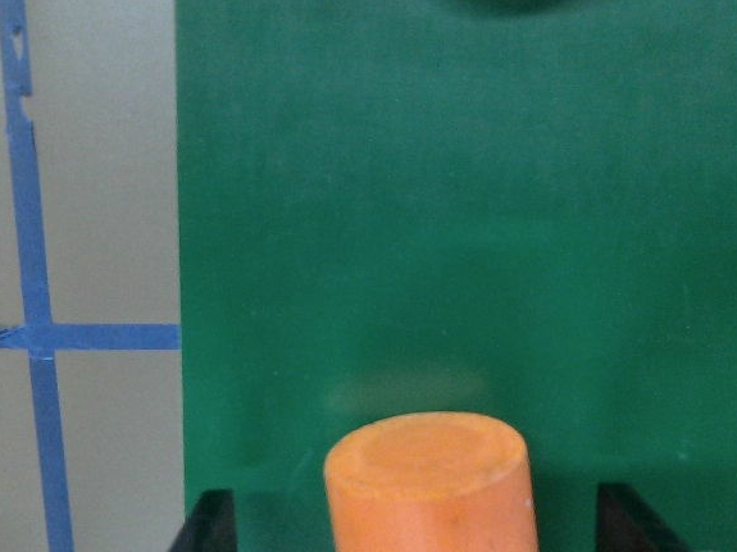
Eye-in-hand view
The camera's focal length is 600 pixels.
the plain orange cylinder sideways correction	right by 0.1 centimetres
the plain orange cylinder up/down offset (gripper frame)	up by 2.0 centimetres
